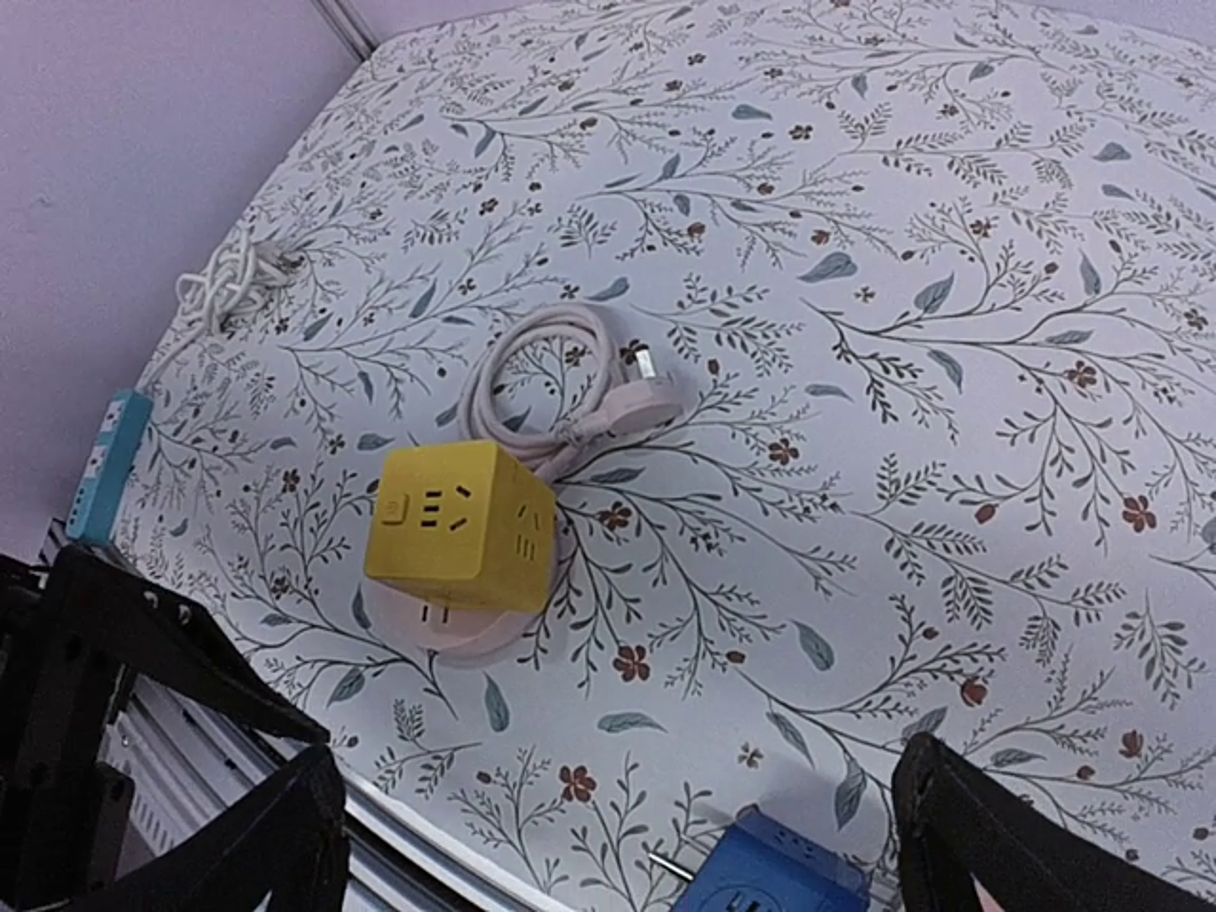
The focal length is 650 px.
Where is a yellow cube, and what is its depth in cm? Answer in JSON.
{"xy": [466, 521], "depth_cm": 24.6}
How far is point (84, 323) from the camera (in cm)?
54.3
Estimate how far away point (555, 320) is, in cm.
37.9
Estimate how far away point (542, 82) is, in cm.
52.3
